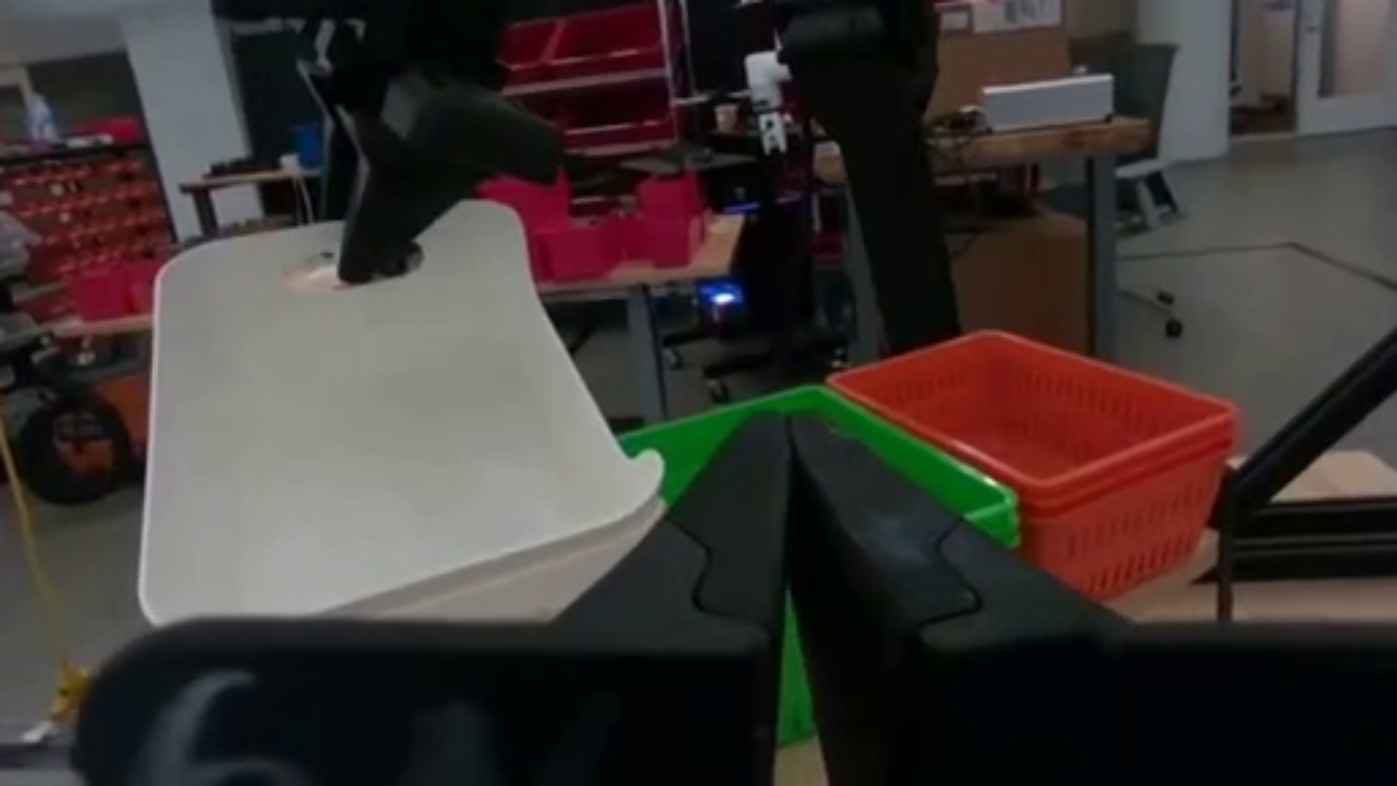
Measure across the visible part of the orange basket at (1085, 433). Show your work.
Real size ≈ 15.2 cm
Edge pixels: (859, 404), (1209, 515)
Apparent size = √((1209 - 859)² + (515 - 404)²) = 367 px
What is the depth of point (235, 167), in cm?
455.3
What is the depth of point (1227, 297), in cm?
364.0
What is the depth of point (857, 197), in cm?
54.9
